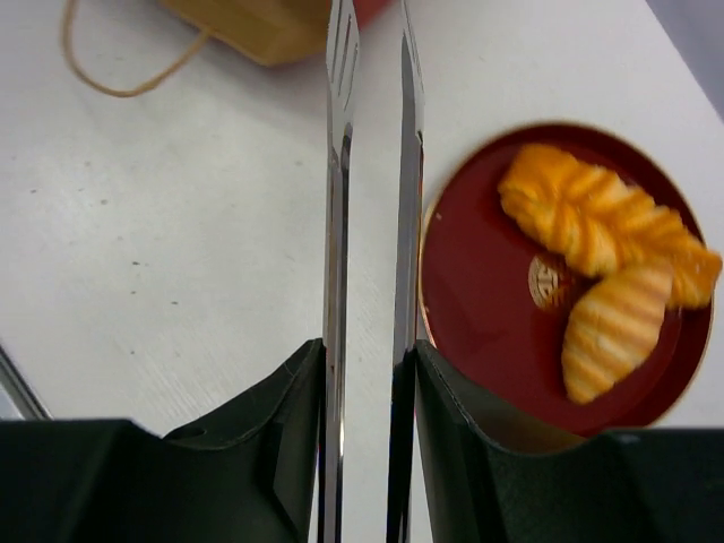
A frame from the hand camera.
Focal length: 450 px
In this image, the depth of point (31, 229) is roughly 34.1 cm.
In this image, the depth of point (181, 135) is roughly 37.1 cm.
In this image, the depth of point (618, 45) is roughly 47.3 cm.
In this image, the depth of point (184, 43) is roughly 38.1 cm.
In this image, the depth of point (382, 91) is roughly 41.2 cm.
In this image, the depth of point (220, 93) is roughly 38.2 cm.
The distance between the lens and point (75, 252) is 34.5 cm.
